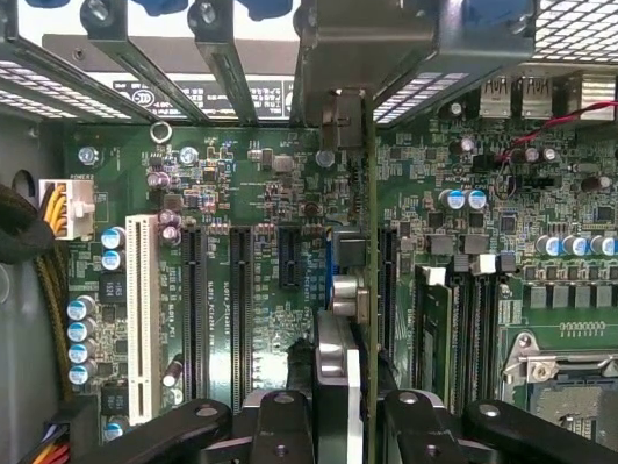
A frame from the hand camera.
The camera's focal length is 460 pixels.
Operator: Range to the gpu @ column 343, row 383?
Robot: Somewhere near 11.3 cm.
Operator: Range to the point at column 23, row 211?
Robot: Somewhere near 15.7 cm.
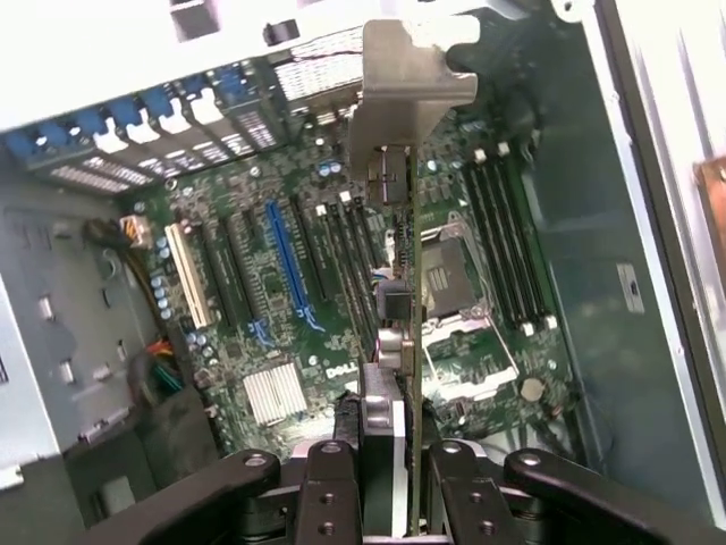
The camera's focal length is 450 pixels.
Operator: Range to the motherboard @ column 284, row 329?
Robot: Somewhere near 37.4 cm.
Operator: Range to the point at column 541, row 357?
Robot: Somewhere near 38.2 cm.
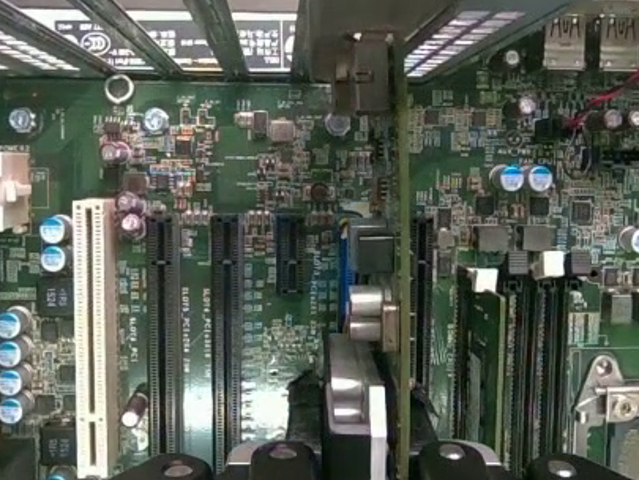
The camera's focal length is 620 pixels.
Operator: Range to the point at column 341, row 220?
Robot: Somewhere near 20.3 cm.
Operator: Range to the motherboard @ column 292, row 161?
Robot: Somewhere near 20.1 cm.
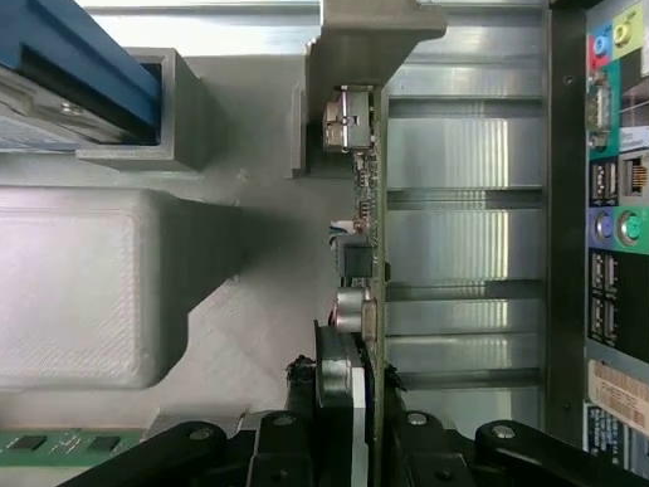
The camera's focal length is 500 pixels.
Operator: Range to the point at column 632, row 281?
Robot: Somewhere near 17.4 cm.
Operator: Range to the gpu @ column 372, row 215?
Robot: Somewhere near 12.8 cm.
